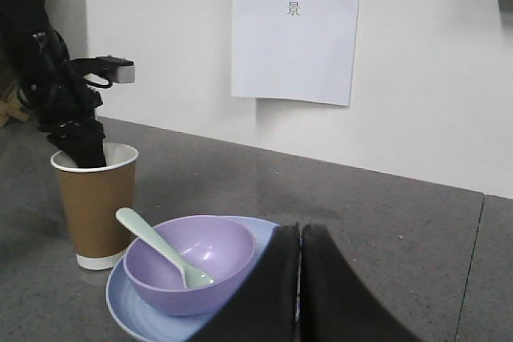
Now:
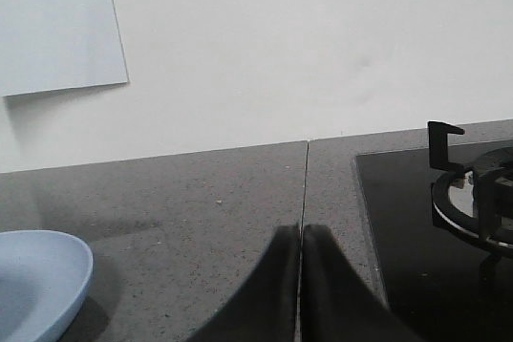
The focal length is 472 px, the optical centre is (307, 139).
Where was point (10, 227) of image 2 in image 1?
[252, 206]
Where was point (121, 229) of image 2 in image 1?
hidden
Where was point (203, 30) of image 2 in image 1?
[420, 80]
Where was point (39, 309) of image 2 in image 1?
hidden
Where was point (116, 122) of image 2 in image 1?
[329, 132]
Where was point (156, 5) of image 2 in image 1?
[387, 52]
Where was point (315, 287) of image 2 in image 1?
on the gripper
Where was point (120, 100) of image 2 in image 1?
[337, 117]
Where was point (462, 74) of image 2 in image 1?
out of view
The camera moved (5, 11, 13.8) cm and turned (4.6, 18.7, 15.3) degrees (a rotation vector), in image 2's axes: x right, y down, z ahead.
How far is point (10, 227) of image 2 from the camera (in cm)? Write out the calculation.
Match in image 1: (252, 206)
Lens distortion: small
With the camera's turn undone = (252, 206) rotated by (-4.6, -18.7, -15.3) degrees = (111, 289)
Parallax in x = 111 - 10 = 101 px
Pixels from centre = 111 - 307 = -196 px
Depth = (focal length * move right - pixels from centre * move ahead) / parallax = (472 * 5 - (-196) * 13.8) / 101 = (2360 - (-2704.8)) / 101 = 5064.8 / 101 = 50.1 cm
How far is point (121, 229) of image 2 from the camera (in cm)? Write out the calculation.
Match in image 1: hidden, so can't triangulate
Depth by eye ~ 46.9 cm
